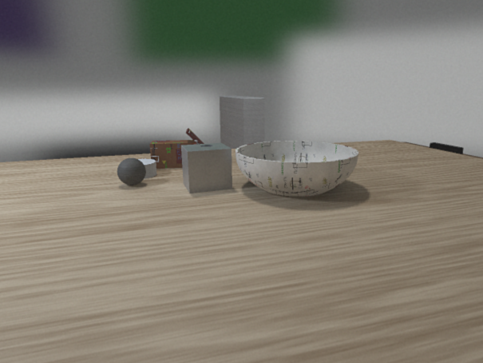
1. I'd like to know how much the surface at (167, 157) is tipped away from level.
Approximately 90 degrees.
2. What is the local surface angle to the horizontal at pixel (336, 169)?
Approximately 81 degrees.
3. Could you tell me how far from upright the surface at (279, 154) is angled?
Approximately 23 degrees.
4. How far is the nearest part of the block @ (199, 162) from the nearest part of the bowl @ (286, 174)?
Approximately 6 mm.
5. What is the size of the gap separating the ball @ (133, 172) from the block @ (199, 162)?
Approximately 57 mm.
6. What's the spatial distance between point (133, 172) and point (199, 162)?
Approximately 107 mm.
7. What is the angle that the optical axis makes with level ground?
Approximately 15 degrees.
